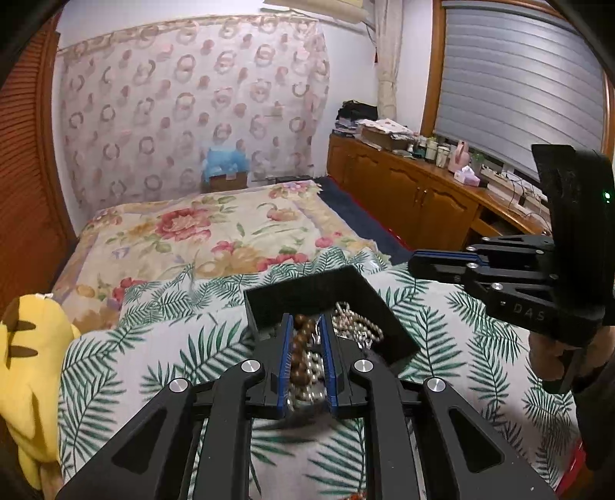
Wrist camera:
Which of the spot at pixel (345, 366) and the spot at pixel (176, 119) is at the greater distance from the camera? the spot at pixel (176, 119)
How far is it from the spot at pixel (221, 78) over to the spot at pixel (176, 119), in inches? about 18.3 in
Is the spot at pixel (187, 281) further away from the camera than the spot at pixel (180, 128)? Answer yes or no. no
Which has the lower depth value, the spot at pixel (504, 203) or the spot at pixel (254, 252)? the spot at pixel (254, 252)
Distance between the spot at pixel (504, 203) and the spot at pixel (187, 281) please
(in inches) about 63.2 in
Please report the distance between the lens and the spot at pixel (221, 78). (in inches) about 52.3 in
